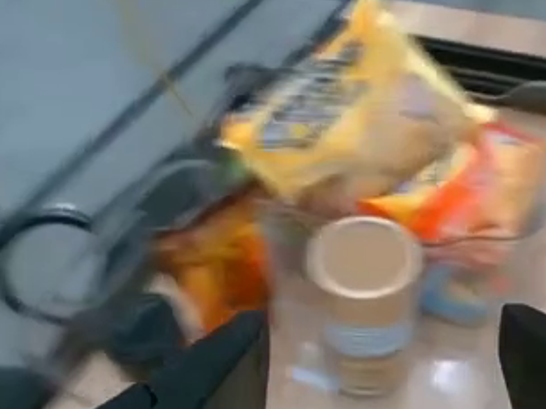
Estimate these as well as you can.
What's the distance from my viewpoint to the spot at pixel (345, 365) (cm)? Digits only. 34.5
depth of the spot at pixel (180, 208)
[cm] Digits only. 39.9
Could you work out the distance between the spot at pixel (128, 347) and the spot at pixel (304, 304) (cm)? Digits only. 16.5
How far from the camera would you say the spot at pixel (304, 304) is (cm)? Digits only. 43.3
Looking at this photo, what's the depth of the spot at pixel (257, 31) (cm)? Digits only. 244.3
